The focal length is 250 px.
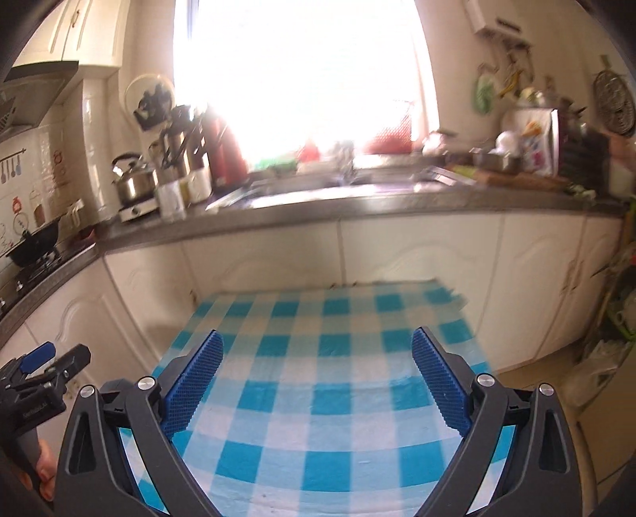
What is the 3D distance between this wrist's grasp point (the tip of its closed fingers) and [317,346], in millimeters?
301

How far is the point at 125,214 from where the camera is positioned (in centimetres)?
73.5

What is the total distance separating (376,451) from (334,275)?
1.311 feet

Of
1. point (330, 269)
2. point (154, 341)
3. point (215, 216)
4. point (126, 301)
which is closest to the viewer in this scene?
point (215, 216)

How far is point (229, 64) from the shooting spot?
0.852 meters

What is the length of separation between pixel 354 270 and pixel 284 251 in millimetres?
165

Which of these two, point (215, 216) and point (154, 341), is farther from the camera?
point (154, 341)

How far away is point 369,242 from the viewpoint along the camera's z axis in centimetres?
52.5

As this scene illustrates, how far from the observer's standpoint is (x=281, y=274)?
1.905 feet

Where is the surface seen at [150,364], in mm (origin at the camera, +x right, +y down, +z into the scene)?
(-726, 429, 803)

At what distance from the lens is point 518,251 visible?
0.491m

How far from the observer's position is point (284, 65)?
85.3 centimetres

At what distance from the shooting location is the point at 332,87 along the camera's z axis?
0.893 metres

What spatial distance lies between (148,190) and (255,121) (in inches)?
21.37

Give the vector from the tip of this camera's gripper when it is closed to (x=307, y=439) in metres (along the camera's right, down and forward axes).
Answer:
(-0.016, 0.185, 0.123)

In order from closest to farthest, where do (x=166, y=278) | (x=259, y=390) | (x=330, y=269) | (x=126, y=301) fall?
(x=259, y=390) → (x=330, y=269) → (x=166, y=278) → (x=126, y=301)

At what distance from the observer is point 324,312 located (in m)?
0.497

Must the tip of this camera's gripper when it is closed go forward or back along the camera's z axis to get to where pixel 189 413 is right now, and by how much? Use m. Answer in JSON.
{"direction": "back", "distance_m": 0.056}

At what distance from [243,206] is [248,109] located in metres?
0.787

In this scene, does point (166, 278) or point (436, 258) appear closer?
point (436, 258)

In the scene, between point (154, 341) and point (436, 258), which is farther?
point (154, 341)

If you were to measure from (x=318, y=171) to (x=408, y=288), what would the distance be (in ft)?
2.109

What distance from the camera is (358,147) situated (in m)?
0.901

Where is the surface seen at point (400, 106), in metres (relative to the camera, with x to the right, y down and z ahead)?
(0.295, -0.581, 0.733)

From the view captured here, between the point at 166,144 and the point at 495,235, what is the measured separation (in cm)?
115.4

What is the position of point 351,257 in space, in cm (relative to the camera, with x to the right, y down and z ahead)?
(7.1, -1.5, 54.5)

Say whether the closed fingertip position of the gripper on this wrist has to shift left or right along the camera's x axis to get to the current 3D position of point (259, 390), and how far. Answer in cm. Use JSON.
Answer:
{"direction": "left", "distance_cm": 9.4}
